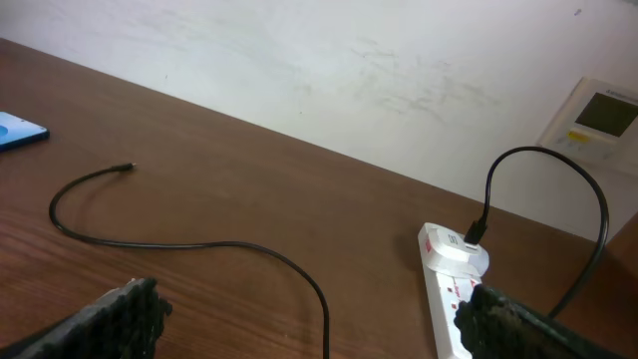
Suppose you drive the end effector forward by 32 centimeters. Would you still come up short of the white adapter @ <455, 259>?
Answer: No.
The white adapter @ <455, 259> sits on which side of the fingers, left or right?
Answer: Right, no doubt.
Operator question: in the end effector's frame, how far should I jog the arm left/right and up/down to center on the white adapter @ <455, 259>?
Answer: Go 15.0 centimeters to the right and 15.5 centimeters down.
